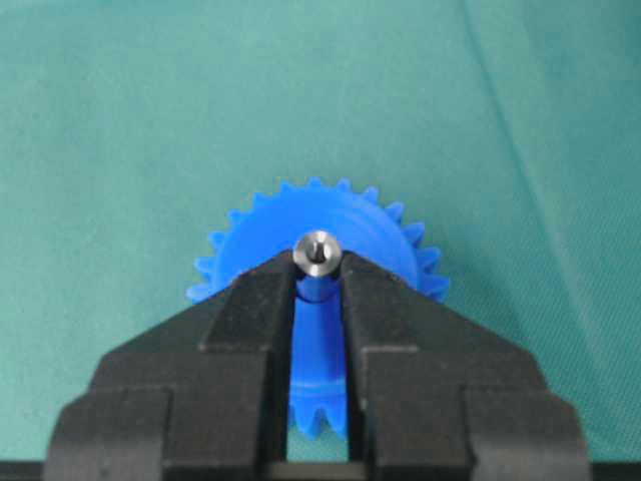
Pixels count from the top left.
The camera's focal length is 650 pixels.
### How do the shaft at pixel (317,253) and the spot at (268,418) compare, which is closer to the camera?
The spot at (268,418)

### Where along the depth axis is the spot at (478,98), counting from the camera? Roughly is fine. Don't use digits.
Twenty-five centimetres

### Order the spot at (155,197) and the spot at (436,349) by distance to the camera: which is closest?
The spot at (436,349)

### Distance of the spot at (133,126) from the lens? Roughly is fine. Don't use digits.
Twenty-six centimetres

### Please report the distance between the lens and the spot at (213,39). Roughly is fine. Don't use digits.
Twenty-seven centimetres

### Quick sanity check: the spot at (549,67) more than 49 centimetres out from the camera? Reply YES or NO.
NO

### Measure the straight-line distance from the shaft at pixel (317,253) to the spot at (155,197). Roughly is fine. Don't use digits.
Twelve centimetres

